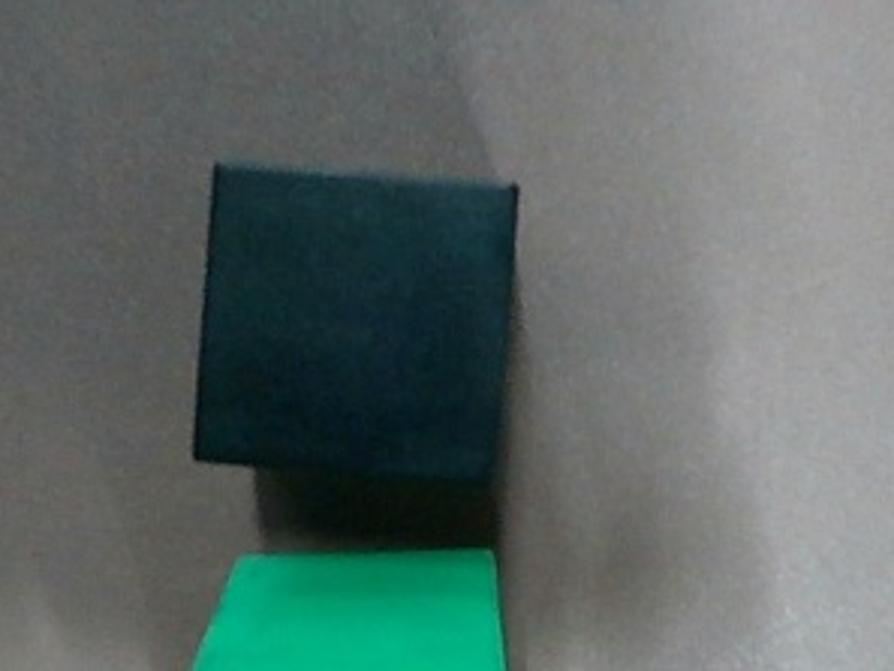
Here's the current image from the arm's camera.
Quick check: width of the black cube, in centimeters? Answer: 3.3 cm
